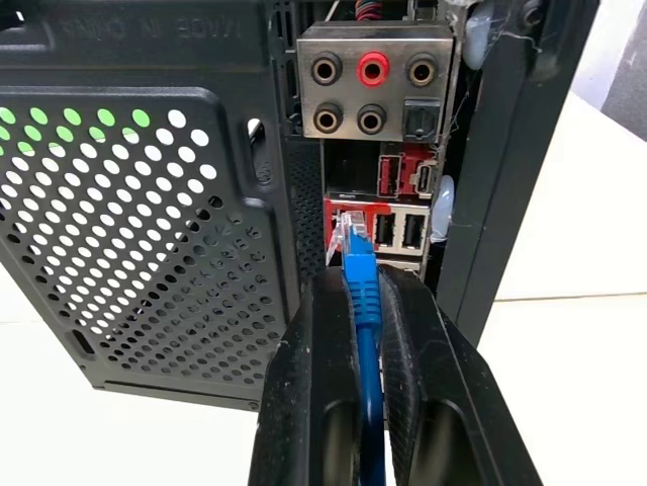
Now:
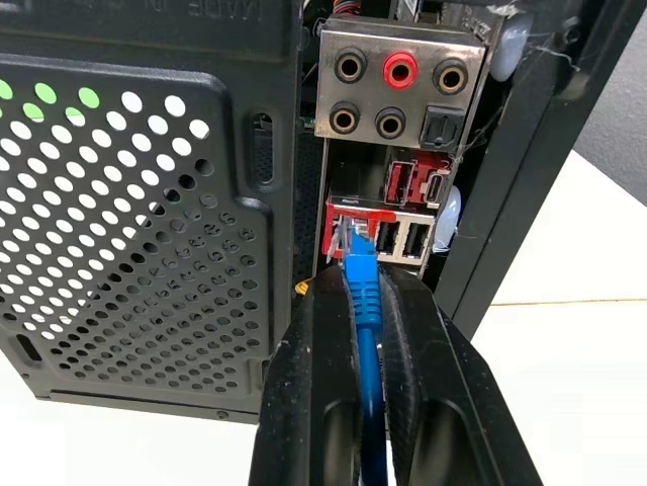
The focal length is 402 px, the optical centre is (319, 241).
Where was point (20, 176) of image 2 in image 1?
[60, 189]
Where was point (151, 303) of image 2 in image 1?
[178, 299]
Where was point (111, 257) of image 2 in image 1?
[140, 258]
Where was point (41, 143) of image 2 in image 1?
[74, 159]
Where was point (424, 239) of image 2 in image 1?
[421, 229]
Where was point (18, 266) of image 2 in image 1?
[66, 269]
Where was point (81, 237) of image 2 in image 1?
[113, 240]
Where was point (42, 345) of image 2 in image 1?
[93, 339]
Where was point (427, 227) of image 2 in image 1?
[422, 217]
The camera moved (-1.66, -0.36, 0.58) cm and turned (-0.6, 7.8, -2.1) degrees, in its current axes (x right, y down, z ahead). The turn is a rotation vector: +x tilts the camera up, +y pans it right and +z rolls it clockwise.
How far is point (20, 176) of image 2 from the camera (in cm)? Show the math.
In image 1: (60, 189)
Lens distortion: small
Corrected for the turn = (60, 189) rotated by (0.6, -7.8, 2.1) degrees = (-23, 167)
Parallax in x = -23 - 20 = -43 px
Pixels from centre = -23 - 319 = -342 px
Depth = (focal length · move right - pixels from centre · move ahead) / parallax = (402 · (-1.66) - (-342) · 0.58) / (-43) = (-667.32 - (-198.36)) / (-43) = -468.96 / (-43) = 10.9 cm
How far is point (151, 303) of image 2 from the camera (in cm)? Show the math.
In image 1: (178, 299)
Lens distortion: small
Corrected for the turn = (178, 299) rotated by (0.6, -7.8, 2.1) degrees = (111, 292)
Parallax in x = 111 - 151 = -40 px
Pixels from centre = 111 - 319 = -208 px
Depth = (focal length · move right - pixels from centre · move ahead) / parallax = (402 · (-1.66) - (-208) · 0.58) / (-40) = (-667.32 - (-120.64)) / (-40) = -546.68 / (-40) = 13.7 cm
